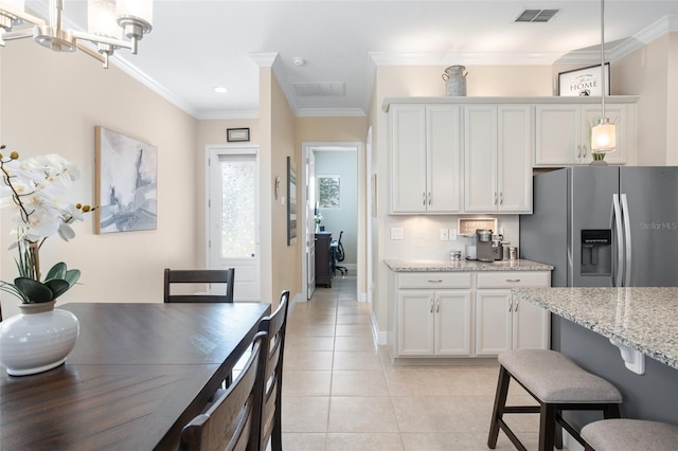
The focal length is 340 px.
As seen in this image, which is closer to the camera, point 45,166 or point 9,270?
point 45,166

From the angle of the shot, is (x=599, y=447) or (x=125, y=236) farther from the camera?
(x=125, y=236)

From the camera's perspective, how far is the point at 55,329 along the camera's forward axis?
1.08 metres

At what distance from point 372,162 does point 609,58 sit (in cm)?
261

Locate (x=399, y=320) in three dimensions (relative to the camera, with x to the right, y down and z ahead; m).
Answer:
(0.52, 0.81, 2.87)

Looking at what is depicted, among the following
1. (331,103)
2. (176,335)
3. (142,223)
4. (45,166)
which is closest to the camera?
(45,166)

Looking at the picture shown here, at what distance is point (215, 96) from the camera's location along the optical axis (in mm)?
4473

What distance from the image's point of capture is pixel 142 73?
3684mm

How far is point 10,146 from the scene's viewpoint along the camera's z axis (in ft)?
7.31

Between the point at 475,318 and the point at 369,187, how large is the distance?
97.4 inches

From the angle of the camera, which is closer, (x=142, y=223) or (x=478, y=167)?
(x=478, y=167)

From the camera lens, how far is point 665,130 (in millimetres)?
2826

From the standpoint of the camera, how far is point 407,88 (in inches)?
133

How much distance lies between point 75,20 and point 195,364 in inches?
121

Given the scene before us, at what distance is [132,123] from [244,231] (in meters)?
2.08

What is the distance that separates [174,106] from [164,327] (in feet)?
12.6

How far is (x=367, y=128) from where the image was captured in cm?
493

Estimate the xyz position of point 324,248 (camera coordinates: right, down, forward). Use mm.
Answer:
(-264, 421, 6207)

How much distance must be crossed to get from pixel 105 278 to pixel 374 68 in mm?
3350

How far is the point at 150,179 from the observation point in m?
3.89

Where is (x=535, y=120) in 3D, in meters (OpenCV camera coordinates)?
(1.80, -0.96, 3.07)

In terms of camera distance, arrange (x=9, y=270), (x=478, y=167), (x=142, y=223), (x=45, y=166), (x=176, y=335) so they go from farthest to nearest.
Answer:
(x=142, y=223) → (x=478, y=167) → (x=9, y=270) → (x=176, y=335) → (x=45, y=166)

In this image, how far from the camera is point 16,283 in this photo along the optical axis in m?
1.05
